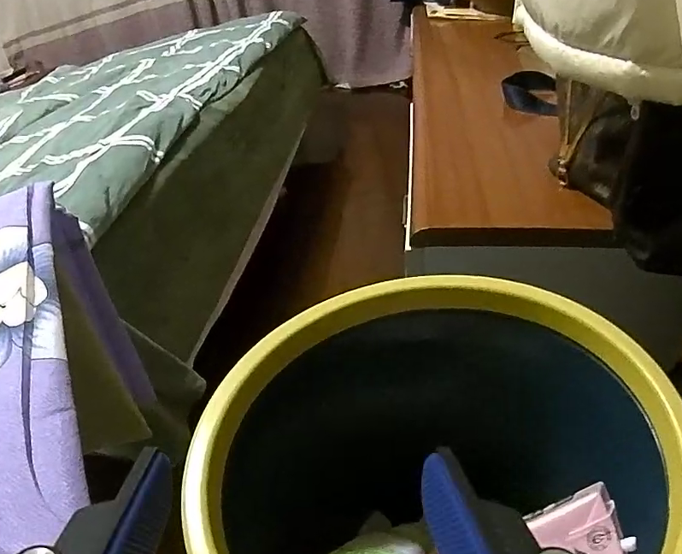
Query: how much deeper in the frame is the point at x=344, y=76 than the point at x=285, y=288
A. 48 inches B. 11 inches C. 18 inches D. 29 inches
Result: A. 48 inches
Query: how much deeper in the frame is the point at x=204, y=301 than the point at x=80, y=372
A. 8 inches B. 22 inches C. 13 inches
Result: B. 22 inches
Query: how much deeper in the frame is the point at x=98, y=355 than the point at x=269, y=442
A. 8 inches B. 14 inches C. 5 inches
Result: A. 8 inches
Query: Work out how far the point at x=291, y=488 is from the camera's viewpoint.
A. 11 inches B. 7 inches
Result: A. 11 inches
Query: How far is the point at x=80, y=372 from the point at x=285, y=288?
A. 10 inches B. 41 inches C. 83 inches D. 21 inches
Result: B. 41 inches
